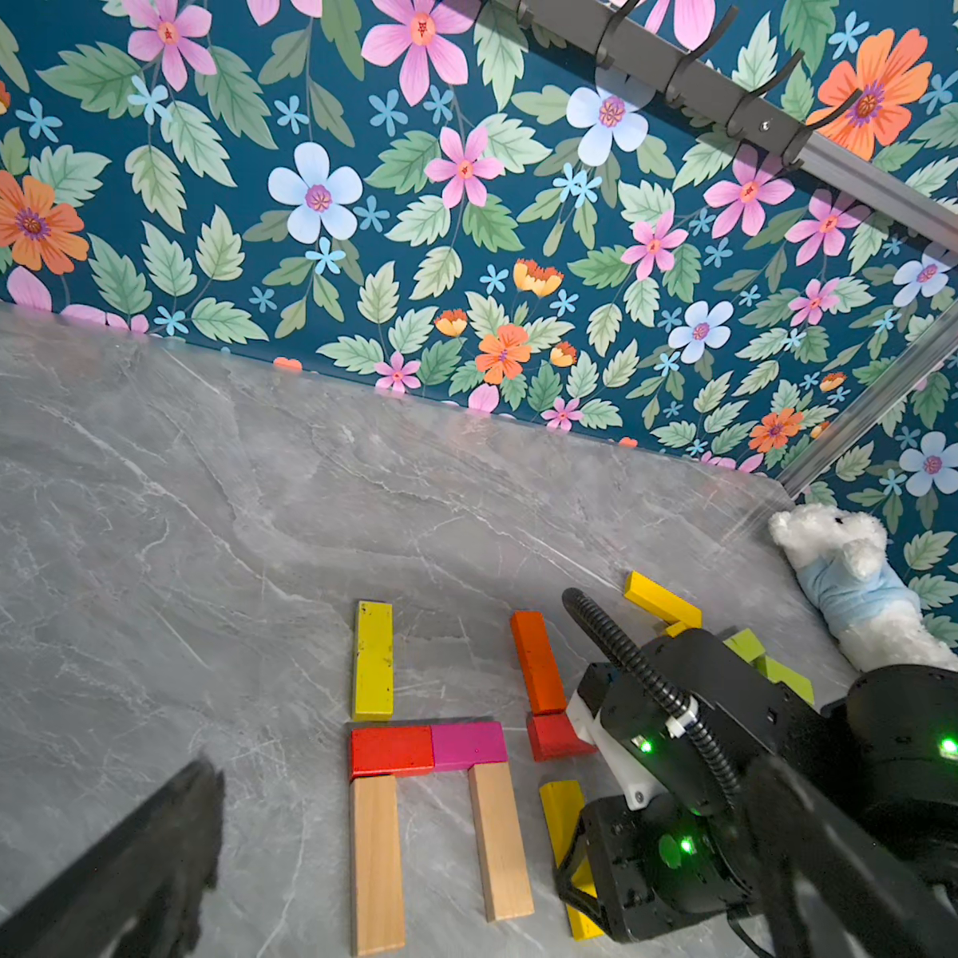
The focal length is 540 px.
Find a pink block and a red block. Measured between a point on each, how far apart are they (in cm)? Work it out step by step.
Pink block: pixel (469, 743), depth ≈ 41.2 cm
Red block: pixel (394, 750), depth ≈ 38.7 cm
Offset across the image ≈ 5.3 cm
Depth offset = 41.2 - 38.7 = 2.5 cm
Total distance = √(offset across the image² + depth offset²) = √(5.3² + 2.5²) = 5.9 cm
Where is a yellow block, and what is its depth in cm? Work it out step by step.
Position in the image: (373, 633)
Edges: (373, 602), (373, 719)
Apparent span = 719 - 602 = 117 px
True span ≈ 8.8 cm
Depth = focal length · true span / apparent span = 540 · 8.8 / 117 = 40.6 cm
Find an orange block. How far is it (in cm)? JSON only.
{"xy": [544, 683], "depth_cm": 47.5}
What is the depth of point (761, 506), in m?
0.85
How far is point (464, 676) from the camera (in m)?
0.46
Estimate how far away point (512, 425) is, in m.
0.73
